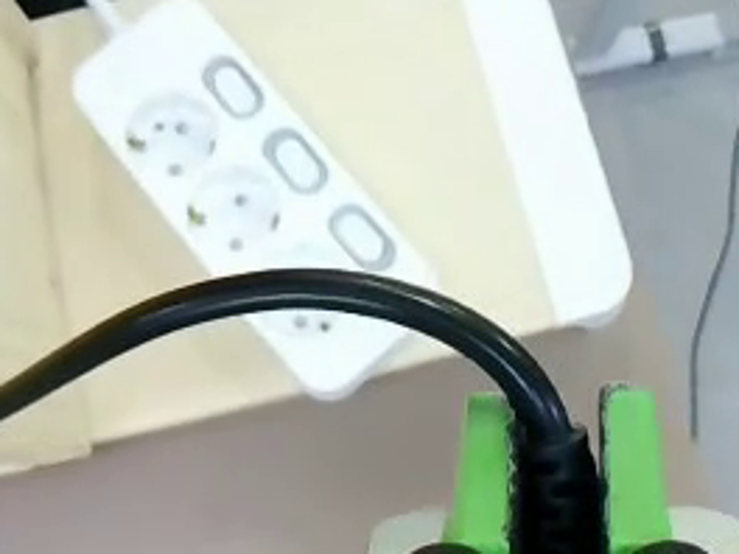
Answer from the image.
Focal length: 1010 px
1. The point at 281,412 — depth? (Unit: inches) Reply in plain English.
The point at 281,412 has a depth from the camera of 18.9 inches.
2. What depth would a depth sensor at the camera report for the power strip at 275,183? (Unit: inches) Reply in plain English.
The distance between the lens and the power strip at 275,183 is 16.1 inches.
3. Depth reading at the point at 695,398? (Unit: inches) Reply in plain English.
In camera coordinates, the point at 695,398 has a depth of 54.1 inches.
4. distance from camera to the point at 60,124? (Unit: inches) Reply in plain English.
The camera sees the point at 60,124 at a depth of 17.8 inches.
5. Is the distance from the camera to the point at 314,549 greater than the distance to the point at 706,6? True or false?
false
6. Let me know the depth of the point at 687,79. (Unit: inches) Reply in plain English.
The point at 687,79 lies at roughly 57.3 inches from the camera.
